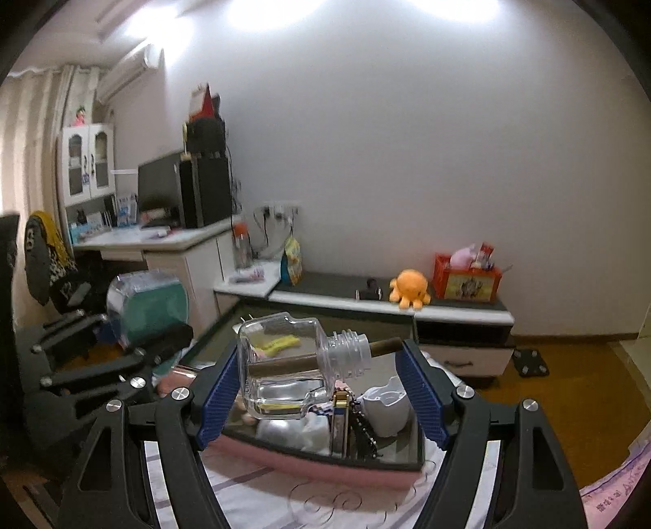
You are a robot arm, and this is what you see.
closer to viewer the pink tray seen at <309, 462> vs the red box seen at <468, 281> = the pink tray
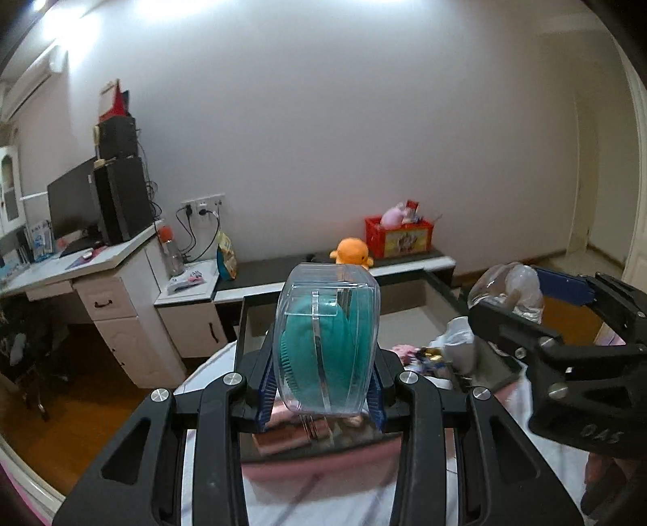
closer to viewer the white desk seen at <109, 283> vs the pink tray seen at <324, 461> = the pink tray
